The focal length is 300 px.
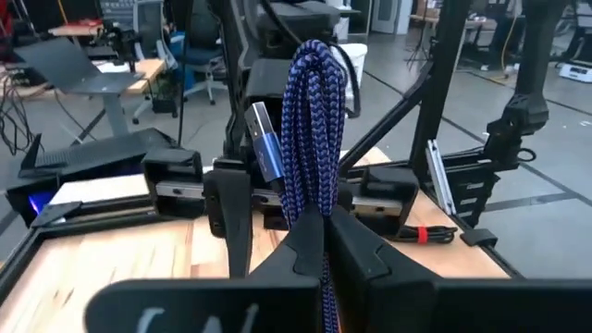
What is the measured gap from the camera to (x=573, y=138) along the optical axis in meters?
2.859

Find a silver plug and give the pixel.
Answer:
(260,130)

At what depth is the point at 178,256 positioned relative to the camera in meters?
0.485

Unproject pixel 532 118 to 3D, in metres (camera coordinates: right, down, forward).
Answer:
(0.505, -0.109, 0.639)

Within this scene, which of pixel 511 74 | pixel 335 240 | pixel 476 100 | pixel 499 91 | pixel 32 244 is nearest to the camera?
pixel 335 240

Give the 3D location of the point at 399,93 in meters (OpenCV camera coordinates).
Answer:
(1.333, -0.997, 3.955)

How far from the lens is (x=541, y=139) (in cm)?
283.6

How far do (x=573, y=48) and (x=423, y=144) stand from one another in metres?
6.039

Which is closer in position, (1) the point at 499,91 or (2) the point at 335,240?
(2) the point at 335,240

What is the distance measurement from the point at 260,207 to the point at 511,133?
68.8 cm

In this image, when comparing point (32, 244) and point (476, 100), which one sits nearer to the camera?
point (32, 244)

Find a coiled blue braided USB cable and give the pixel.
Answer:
(310, 111)

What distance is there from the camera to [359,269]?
6.3cm

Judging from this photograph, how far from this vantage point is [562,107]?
356.7 cm

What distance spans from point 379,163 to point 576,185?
7.712 ft

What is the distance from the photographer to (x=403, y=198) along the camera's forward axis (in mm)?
200

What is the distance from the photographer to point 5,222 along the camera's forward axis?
1805 mm

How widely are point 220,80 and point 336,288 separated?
13.122 feet

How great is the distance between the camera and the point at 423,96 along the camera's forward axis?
558mm
